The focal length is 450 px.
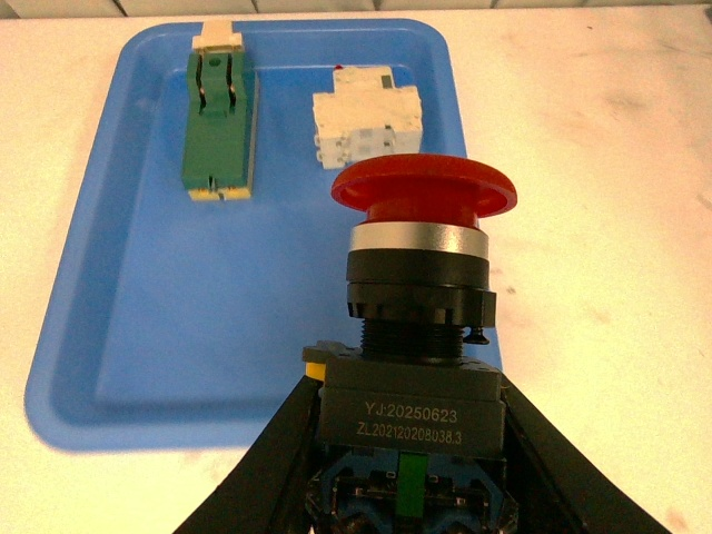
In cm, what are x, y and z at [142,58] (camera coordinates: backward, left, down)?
(-35.2, 17.0, -17.2)

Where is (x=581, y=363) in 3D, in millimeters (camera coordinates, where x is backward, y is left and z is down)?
(-277, -142, 56)

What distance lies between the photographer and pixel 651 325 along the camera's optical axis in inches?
11.35

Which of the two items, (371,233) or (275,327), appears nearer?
(371,233)

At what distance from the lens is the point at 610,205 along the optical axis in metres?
0.33

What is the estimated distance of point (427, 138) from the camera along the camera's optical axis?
33.5cm

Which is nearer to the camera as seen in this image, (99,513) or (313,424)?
(313,424)

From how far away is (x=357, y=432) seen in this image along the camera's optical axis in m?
0.08

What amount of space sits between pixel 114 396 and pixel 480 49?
398 mm

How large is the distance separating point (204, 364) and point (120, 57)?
0.25 metres

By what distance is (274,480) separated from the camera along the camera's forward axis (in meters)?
0.07

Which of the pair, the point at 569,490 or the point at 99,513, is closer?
the point at 569,490

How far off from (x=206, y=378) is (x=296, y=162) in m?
0.17

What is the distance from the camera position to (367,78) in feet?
1.07

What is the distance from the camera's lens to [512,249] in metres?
0.31

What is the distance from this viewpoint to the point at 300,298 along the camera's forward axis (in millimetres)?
291

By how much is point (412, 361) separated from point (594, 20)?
0.47 m

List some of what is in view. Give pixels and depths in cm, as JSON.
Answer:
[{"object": "blue tray", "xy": [135, 335], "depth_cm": 28.0}, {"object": "button", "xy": [419, 194], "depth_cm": 8.4}]
